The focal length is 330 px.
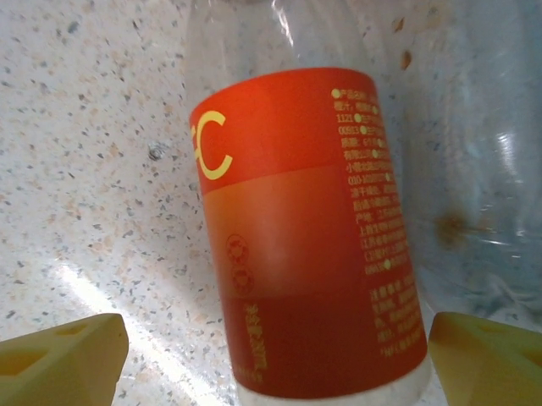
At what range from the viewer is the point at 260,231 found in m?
0.08

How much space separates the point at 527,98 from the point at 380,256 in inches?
4.19

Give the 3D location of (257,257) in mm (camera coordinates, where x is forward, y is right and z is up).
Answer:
(77, -3, -12)

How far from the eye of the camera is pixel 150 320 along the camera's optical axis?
13.6 centimetres

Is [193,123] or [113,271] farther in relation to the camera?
[113,271]

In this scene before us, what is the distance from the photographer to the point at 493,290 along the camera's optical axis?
5.14 inches

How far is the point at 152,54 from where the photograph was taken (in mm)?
136

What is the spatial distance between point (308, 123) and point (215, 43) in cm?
8.2

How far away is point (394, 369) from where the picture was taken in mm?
75

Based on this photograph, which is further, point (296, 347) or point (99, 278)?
point (99, 278)

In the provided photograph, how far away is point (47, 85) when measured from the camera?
137 mm

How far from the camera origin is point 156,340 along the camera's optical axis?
0.447 ft

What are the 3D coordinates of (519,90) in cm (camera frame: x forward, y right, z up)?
(12.9, 9.8, 4.6)

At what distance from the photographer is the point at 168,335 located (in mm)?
136

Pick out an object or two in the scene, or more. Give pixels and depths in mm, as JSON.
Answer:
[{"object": "orange-labelled bottle", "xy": [309, 228], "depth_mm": 75}]

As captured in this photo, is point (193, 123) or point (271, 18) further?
point (271, 18)

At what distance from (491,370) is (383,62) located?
0.366ft

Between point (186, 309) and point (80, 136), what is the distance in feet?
0.28
